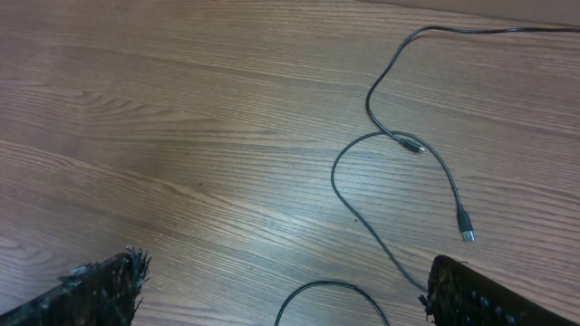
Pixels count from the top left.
The distance between the lens and the small connector at pixel (x=412, y=144) is 0.434 meters.
Measured from the camera, the silver-tipped plug at pixel (x=465, y=227) is 0.404 meters away.
The camera is separated from pixel (x=339, y=218) by 0.434 meters.
The camera depth at pixel (x=352, y=94) is 0.467 meters.
Looking through the camera, pixel (x=401, y=84) is about 0.459 meters away.
The distance between the lens and pixel (x=212, y=295) is 0.439 meters.
